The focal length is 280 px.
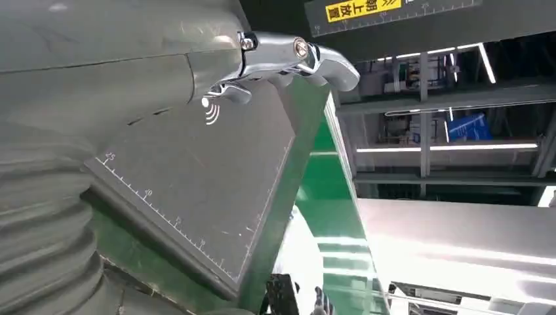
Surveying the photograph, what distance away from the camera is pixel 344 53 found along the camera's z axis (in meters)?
0.393

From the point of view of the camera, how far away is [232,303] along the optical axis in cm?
39.6

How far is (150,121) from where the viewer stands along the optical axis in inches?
10.05
